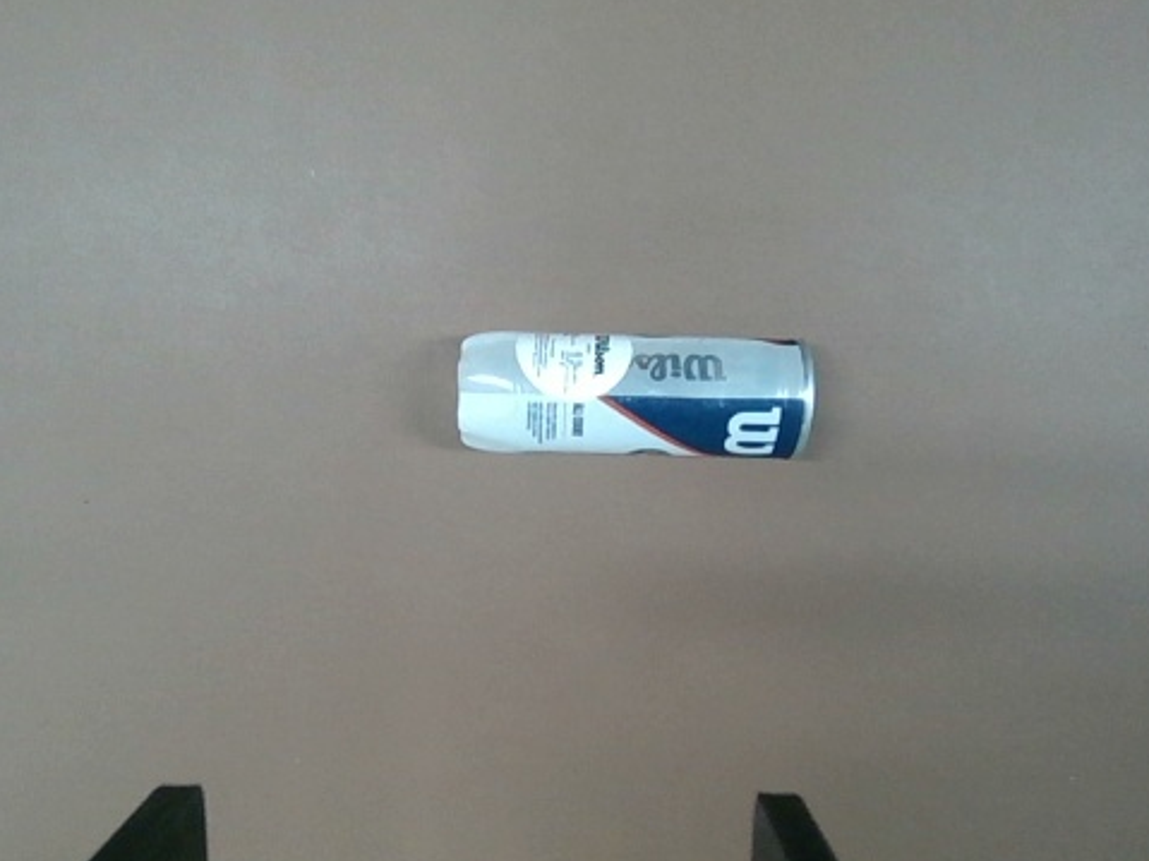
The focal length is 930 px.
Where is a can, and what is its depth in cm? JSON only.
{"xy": [634, 396], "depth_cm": 55.1}
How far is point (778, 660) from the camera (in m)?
0.657
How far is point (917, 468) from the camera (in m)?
0.631
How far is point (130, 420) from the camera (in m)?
0.629
